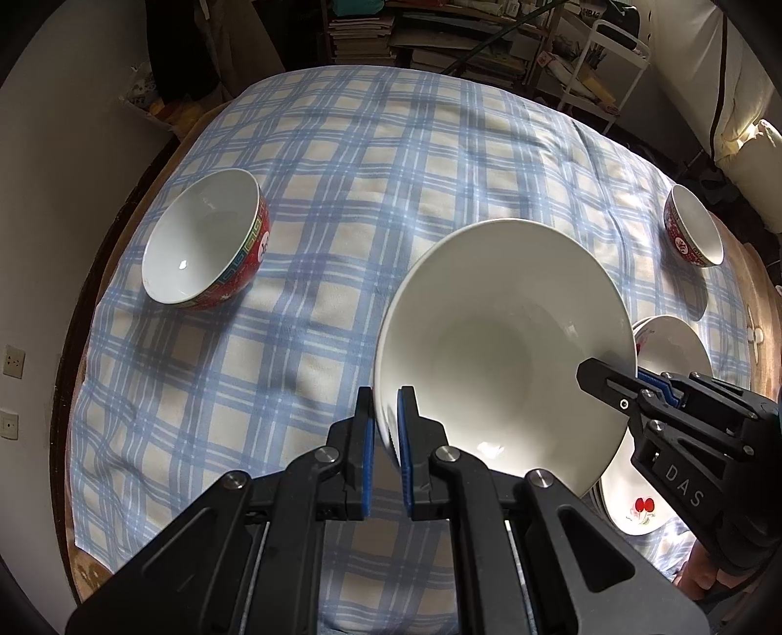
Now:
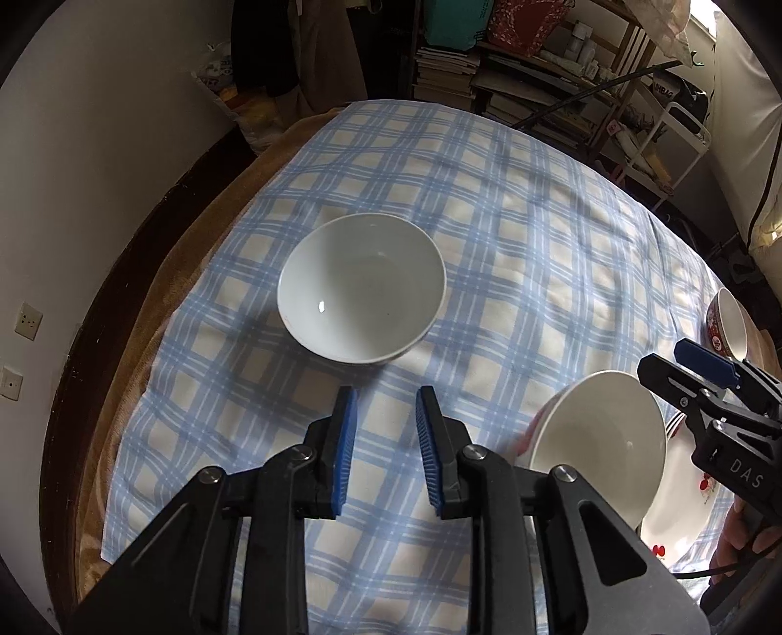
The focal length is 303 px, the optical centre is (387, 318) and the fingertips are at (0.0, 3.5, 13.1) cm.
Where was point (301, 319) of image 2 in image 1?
[165, 281]
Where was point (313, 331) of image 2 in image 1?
[176, 288]
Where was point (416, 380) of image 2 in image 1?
[265, 317]
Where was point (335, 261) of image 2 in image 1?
[192, 224]
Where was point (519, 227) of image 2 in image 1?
[388, 150]
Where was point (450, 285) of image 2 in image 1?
[302, 220]
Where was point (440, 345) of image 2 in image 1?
[290, 279]
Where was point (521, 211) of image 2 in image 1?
[395, 136]
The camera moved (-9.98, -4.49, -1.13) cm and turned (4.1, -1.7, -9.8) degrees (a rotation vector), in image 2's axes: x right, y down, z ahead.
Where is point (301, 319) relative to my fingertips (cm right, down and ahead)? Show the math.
Match in image 1: (165, 281)
Lens distortion: too large to triangulate
Depth by eye: about 19.6 cm
Right of the camera = (x - centre x) * depth / focal length = (301 - 387) * 19.6 / 303 = -5.6 cm
Down from the camera = (y - centre y) * depth / focal length = (319 - 318) * 19.6 / 303 = 0.1 cm
From the fingertips = (right, down, depth) - fingertips = (-5.6, 0.1, 19.6) - (0.0, 3.5, 13.1) = (-5.6, -3.4, 6.5) cm
Is that point where the fingertips would close? no
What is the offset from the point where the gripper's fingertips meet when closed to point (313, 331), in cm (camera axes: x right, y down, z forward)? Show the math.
Match in image 1: (176, 288)
Lens distortion: too large to triangulate
Depth by eye: about 20.0 cm
Right of the camera = (x - centre x) * depth / focal length = (313 - 387) * 20.0 / 303 = -4.9 cm
Down from the camera = (y - centre y) * depth / focal length = (331 - 318) * 20.0 / 303 = 0.9 cm
From the fingertips = (right, down, depth) - fingertips = (-4.9, 0.9, 20.0) - (0.0, 3.5, 13.1) = (-4.9, -2.6, 6.9) cm
Is that point where the fingertips would close? no
